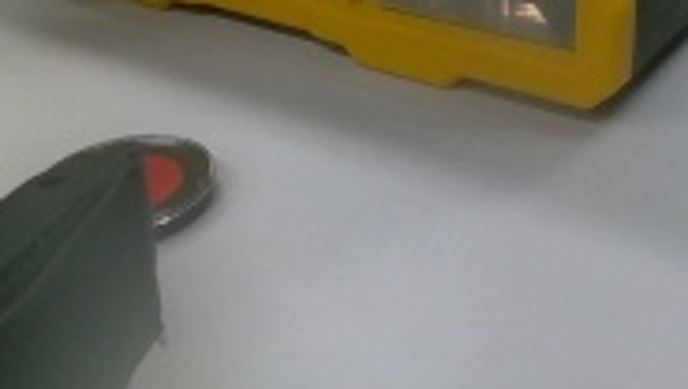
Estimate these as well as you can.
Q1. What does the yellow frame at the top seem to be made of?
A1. Plastic, by the look of it

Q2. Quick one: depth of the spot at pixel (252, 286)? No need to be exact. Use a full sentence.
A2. In camera coordinates, the spot at pixel (252, 286) has a depth of 25cm.

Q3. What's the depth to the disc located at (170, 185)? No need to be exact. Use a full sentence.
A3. The disc located at (170, 185) sits 29cm from the camera.

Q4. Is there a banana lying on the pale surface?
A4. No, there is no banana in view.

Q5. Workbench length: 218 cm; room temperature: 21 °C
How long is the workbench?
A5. 218 cm

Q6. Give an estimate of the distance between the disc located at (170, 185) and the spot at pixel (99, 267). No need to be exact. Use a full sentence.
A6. The direct distance between the disc located at (170, 185) and the spot at pixel (99, 267) works out to 21cm.

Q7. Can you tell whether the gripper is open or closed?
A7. Can't tell from this view

